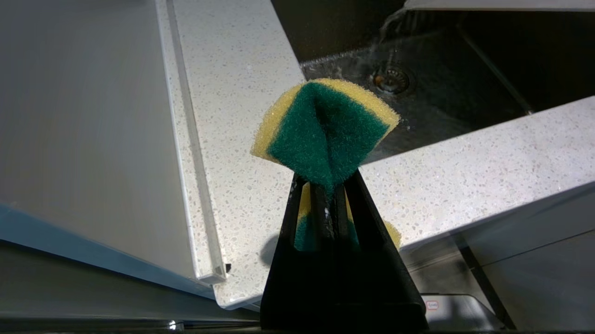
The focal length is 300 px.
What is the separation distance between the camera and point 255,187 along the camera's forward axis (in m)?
0.339

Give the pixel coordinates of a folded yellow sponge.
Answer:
(325,130)

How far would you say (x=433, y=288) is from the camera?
97.2 centimetres

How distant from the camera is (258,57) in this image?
44.1 cm

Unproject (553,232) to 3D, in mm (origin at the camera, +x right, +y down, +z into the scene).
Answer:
(598, 144, 700)

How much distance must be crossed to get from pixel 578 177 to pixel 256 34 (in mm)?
462

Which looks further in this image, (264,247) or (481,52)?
(481,52)

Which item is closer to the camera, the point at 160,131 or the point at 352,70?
the point at 160,131

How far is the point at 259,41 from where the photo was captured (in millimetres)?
459

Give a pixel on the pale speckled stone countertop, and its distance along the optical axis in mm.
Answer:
[232,93], 407 mm

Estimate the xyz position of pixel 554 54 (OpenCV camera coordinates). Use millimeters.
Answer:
(497, -225, 581)

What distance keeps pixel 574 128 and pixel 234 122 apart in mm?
427

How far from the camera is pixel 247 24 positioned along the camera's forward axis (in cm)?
47.6

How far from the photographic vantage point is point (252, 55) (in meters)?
0.442

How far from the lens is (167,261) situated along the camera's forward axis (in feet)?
0.684

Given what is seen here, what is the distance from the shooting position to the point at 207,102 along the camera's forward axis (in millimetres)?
398

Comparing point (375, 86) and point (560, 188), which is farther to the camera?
point (375, 86)

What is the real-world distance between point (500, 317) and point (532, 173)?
2.623ft

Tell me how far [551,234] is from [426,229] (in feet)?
2.028
